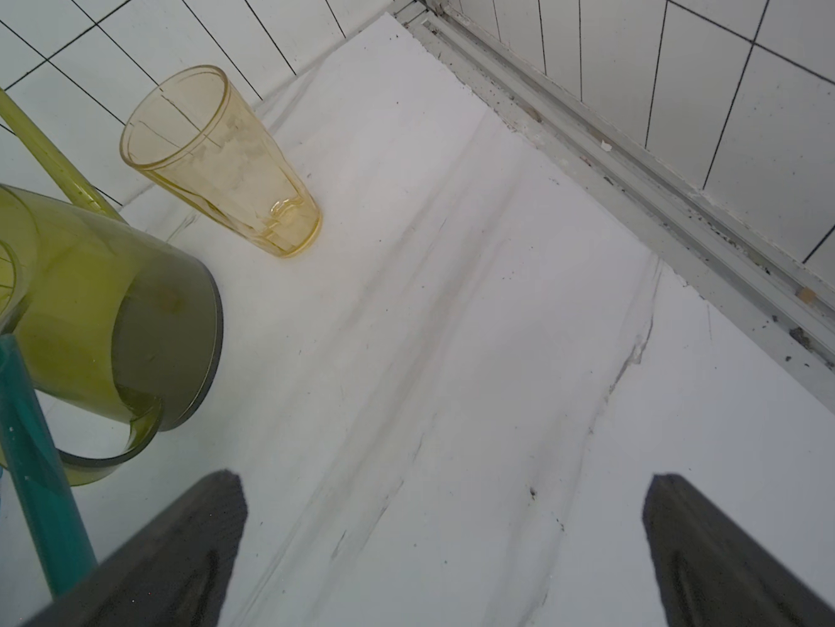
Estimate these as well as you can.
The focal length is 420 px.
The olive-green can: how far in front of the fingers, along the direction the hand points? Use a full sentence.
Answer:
The gripper's remaining advance to be level with the olive-green can is 0.164 metres.
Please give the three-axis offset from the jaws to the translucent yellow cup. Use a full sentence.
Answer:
Your fingertips get to the translucent yellow cup if you move the hand 0.151 metres left, 0.013 metres up and 0.210 metres forward.
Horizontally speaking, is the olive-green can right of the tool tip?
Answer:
no
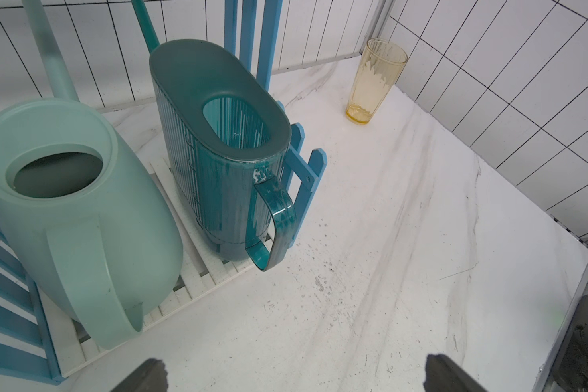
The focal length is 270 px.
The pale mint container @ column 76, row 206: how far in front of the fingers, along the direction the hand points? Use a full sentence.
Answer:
The gripper's remaining advance to be level with the pale mint container @ column 76, row 206 is 0.095 metres.
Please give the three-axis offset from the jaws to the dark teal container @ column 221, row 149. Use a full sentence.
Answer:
Your fingertips get to the dark teal container @ column 221, row 149 if you move the hand 0.045 metres left, 0.038 metres up and 0.136 metres forward.
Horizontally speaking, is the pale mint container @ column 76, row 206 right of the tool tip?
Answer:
no
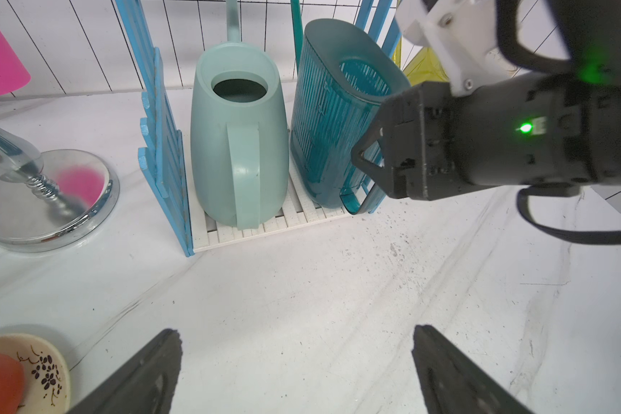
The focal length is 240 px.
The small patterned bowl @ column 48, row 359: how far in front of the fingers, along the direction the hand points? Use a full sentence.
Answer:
The gripper's remaining advance to be level with the small patterned bowl is 0.080 metres.
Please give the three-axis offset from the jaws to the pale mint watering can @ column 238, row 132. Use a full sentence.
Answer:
Your fingertips get to the pale mint watering can if you move the hand 0.041 metres left, 0.040 metres up and 0.151 metres forward.
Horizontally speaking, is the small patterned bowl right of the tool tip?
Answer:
no
